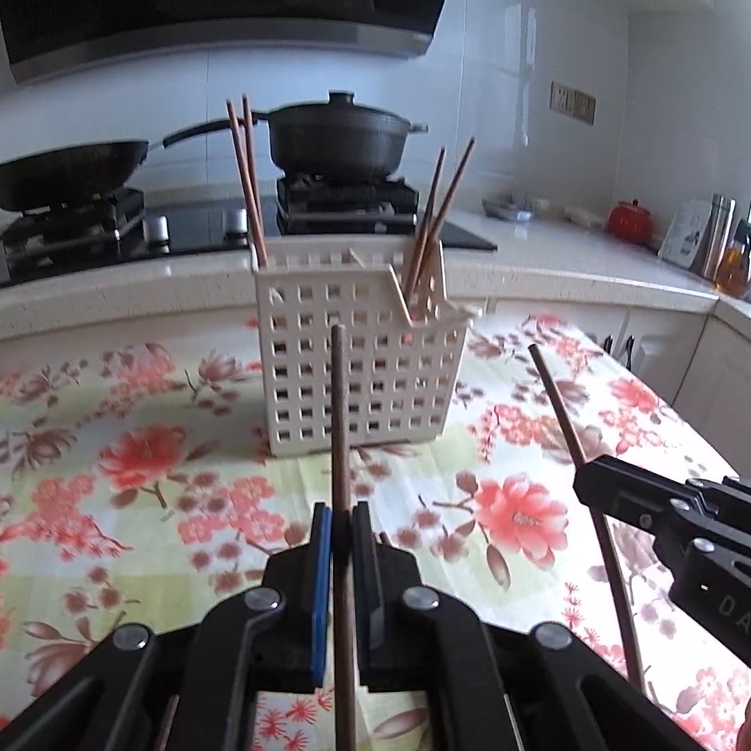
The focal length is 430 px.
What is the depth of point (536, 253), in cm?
56.1
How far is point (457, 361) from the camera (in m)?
0.302
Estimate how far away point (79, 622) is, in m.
0.195
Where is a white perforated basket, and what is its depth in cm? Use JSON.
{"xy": [314, 282], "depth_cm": 24.6}
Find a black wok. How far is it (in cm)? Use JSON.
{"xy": [65, 177], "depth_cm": 44.0}
